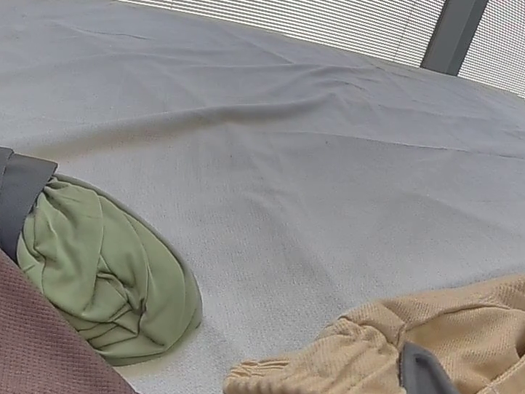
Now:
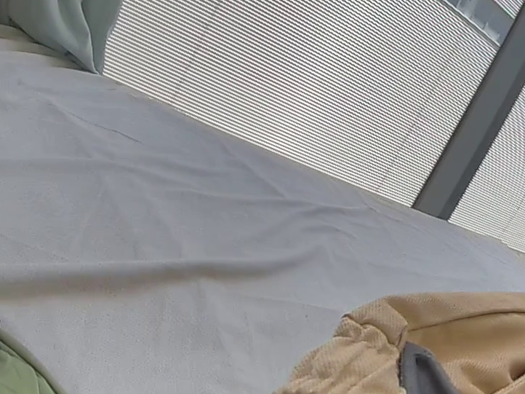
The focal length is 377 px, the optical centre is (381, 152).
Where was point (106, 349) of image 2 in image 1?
[153, 178]
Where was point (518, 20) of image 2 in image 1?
out of view
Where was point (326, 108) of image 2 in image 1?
out of view
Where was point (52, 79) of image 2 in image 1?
[52, 8]
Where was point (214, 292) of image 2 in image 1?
[240, 131]
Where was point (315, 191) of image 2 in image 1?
[321, 59]
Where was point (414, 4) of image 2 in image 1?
out of view
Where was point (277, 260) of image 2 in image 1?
[294, 107]
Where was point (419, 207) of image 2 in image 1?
[426, 70]
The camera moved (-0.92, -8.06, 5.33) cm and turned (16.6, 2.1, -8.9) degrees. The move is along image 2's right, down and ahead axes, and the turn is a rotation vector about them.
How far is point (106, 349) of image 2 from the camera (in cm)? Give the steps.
Same point in image 1: (153, 178)
Lens distortion: too large to triangulate
Depth by eye ≈ 23.9 cm
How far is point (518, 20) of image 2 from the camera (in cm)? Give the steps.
Same point in image 1: out of view, so can't triangulate
Depth by eye ≈ 146.3 cm
